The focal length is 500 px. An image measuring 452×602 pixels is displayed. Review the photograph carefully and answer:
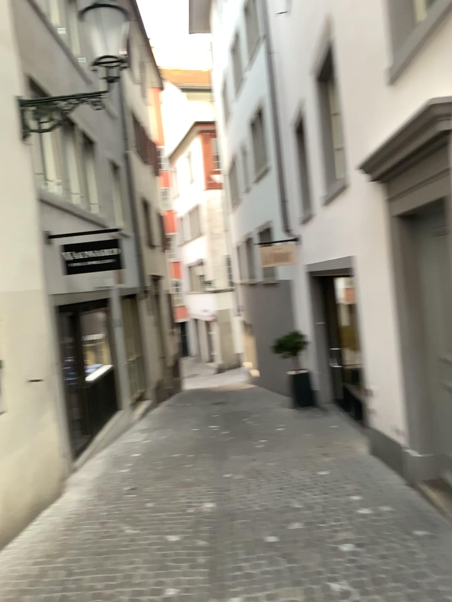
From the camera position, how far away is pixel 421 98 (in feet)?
11.0

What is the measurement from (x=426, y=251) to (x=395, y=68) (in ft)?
4.74

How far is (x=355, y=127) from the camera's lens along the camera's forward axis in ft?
15.7

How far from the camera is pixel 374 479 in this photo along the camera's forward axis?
15.5 ft

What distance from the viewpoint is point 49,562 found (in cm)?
359

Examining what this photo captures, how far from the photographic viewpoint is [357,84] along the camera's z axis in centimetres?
462

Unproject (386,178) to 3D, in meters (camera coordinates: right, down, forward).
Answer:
(1.37, -1.04, 4.34)

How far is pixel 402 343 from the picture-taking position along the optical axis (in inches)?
173

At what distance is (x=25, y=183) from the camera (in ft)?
16.0

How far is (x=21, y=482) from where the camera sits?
4238 millimetres

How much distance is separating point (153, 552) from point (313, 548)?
1.15 metres

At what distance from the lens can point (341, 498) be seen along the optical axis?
4.33 meters

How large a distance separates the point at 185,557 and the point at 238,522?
0.65m

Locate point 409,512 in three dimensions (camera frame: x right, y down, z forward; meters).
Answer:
(1.41, 1.65, 3.89)

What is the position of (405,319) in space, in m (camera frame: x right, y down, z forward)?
(1.55, 0.18, 4.38)
